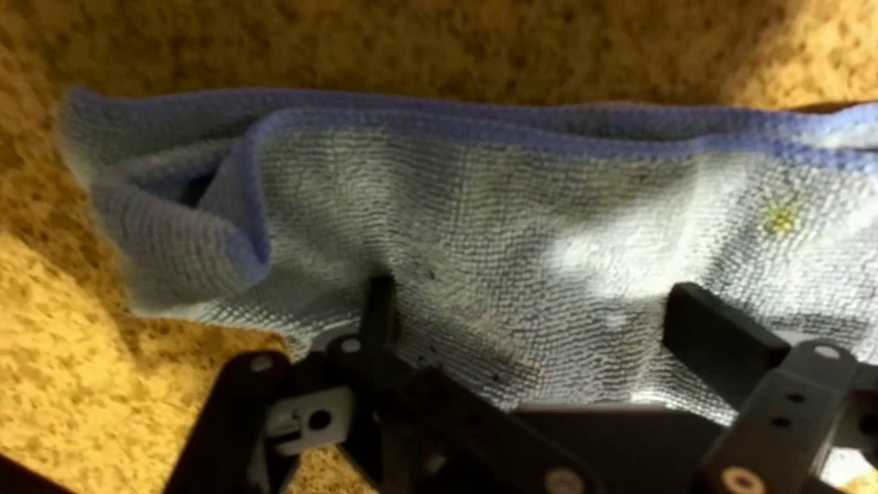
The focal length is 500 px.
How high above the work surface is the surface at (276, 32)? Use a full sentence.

Relative to the work surface, the height of the surface at (276, 32) is 0.0 cm.

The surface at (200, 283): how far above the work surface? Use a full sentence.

Relative to the work surface, the height of the surface at (200, 283) is 2.7 cm.

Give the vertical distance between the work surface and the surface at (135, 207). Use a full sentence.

The surface at (135, 207) is 2.5 cm above the work surface.

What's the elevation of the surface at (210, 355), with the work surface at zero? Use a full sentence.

Relative to the work surface, the height of the surface at (210, 355) is 0.0 cm.

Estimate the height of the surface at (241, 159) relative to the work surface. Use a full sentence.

Relative to the work surface, the height of the surface at (241, 159) is 1.5 cm.

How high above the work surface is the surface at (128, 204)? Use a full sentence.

Relative to the work surface, the height of the surface at (128, 204) is 2.4 cm.

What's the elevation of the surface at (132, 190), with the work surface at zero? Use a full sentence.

Measured up from the work surface, the surface at (132, 190) is at 2.1 cm.

